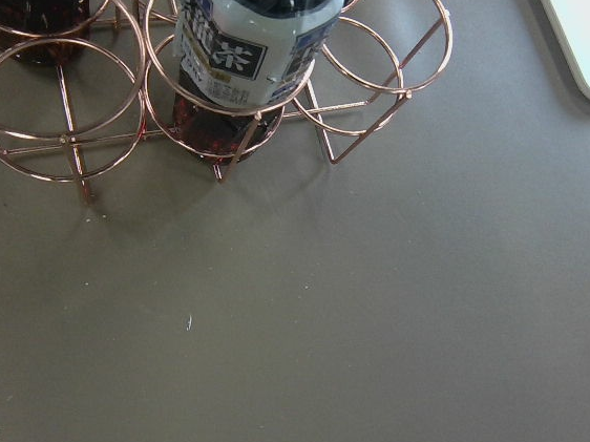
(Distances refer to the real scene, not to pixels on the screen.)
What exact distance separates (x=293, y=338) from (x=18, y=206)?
0.646 feet

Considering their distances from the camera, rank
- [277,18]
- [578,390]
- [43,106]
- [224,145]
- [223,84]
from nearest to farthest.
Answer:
[277,18]
[223,84]
[224,145]
[43,106]
[578,390]

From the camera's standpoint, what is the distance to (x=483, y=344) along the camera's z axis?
14.93 inches

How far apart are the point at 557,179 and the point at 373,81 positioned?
7.50 inches

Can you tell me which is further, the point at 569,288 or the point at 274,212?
the point at 569,288

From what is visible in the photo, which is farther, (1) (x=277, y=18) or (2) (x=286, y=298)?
(2) (x=286, y=298)

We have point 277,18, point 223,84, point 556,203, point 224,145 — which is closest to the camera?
point 277,18

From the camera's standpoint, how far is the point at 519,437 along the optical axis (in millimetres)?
370

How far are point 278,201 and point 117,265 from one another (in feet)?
0.393

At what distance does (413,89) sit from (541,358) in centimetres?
25.5

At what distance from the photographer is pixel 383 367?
0.350 m

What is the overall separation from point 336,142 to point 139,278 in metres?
0.179

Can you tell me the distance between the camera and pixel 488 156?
424 mm

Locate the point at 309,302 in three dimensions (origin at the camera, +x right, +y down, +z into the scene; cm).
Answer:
(1.0, 5.8, 34.4)

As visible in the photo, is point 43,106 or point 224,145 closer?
point 224,145

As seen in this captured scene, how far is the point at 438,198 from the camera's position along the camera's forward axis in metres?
0.398

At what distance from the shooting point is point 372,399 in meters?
0.342

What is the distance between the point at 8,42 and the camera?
11.49 inches

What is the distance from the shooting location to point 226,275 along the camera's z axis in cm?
33.1

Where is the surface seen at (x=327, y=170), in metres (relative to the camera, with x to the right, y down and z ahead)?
(0.024, -0.038, 0.374)

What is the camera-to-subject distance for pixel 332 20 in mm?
192

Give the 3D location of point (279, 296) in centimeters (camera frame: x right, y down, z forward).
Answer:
(-1.1, 5.3, 33.9)

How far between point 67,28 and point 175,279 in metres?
0.165
